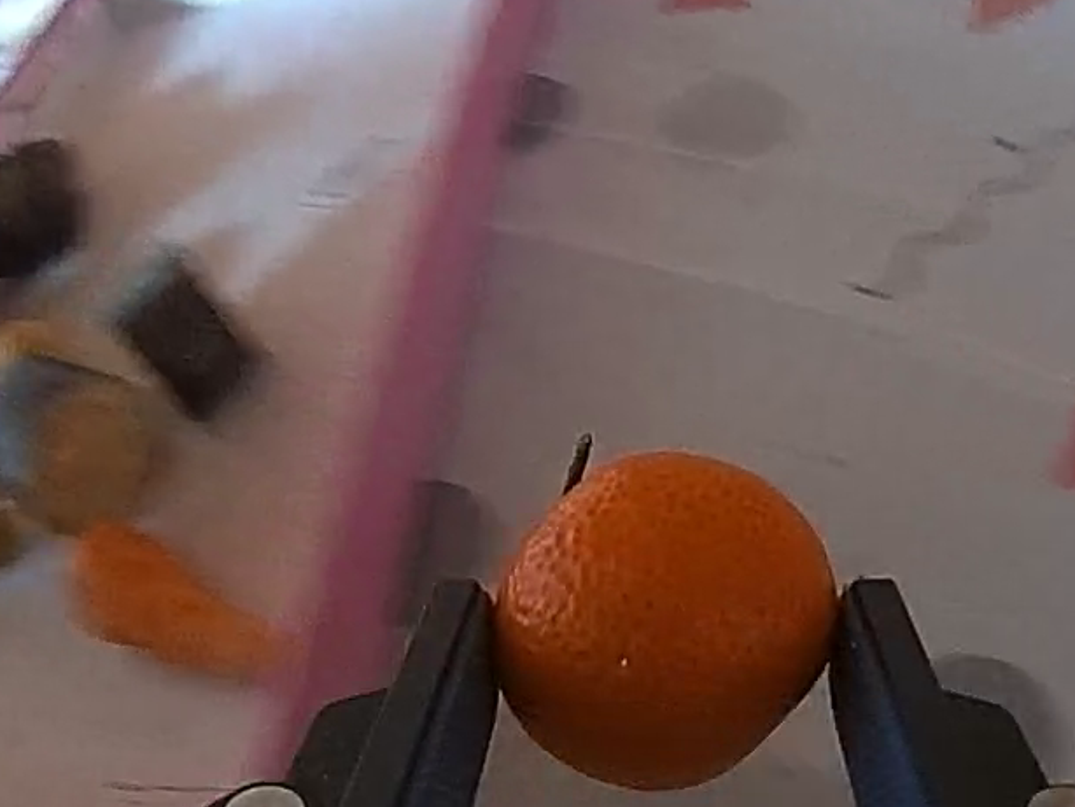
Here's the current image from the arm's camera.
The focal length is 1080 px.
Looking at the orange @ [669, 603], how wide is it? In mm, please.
36 mm
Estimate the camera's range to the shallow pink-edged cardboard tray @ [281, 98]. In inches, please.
11.6 in
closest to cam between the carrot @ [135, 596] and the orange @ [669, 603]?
the orange
